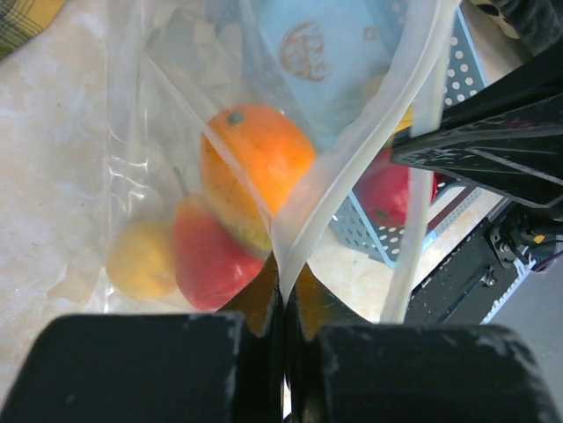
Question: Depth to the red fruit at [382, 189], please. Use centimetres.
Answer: It's roughly 33.0 centimetres from the lens.

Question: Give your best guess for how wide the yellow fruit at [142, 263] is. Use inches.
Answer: I'd say 2.2 inches.

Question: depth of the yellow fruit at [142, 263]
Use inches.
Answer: It's 11.6 inches away.

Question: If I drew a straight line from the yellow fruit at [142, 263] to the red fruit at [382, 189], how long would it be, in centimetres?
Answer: Somewhere around 22.9 centimetres.

